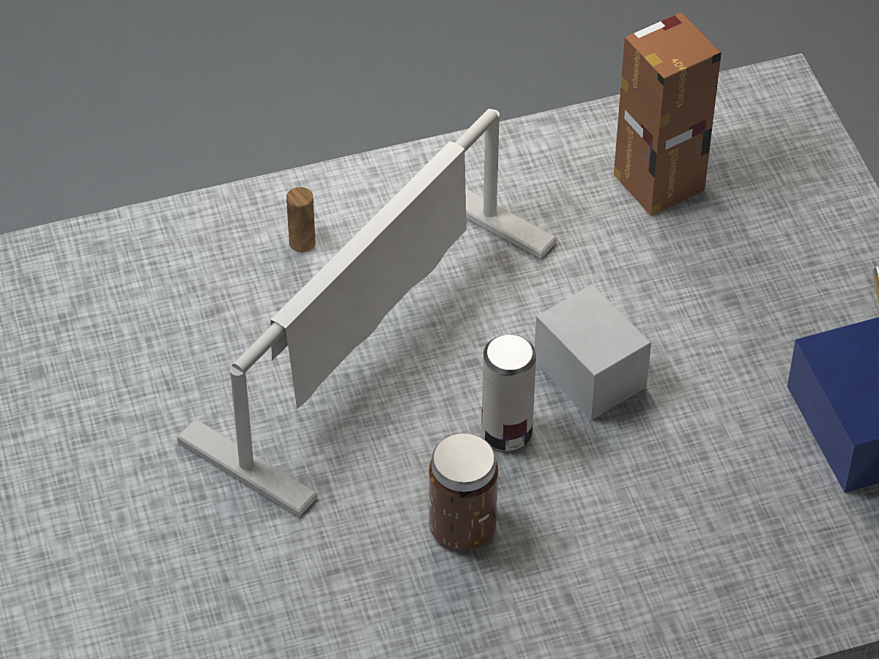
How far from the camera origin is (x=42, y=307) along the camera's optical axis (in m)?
2.787

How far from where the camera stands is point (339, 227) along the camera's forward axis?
2.861 meters

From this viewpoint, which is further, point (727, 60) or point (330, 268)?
point (727, 60)

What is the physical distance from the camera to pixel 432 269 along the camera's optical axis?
2.755 m

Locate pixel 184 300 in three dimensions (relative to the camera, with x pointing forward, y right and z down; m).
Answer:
(2.794, -0.275, -0.031)

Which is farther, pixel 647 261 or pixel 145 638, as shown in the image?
pixel 647 261

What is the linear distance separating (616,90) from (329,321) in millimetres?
1594

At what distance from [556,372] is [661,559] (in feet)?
0.804

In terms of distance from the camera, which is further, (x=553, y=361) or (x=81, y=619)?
(x=553, y=361)

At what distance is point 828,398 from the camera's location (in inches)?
102.76

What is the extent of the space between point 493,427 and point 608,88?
61.86 inches

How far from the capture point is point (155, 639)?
2.520 m

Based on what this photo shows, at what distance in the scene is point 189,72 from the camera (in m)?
4.138

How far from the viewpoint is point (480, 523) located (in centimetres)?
255.2

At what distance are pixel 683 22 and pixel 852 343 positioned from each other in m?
0.394

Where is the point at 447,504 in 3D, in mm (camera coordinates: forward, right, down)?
(2526, 8, 171)

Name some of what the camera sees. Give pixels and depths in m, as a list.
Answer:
- box (592, 351): 2.653 m
- can (507, 392): 2.585 m

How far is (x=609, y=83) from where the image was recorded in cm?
412.6
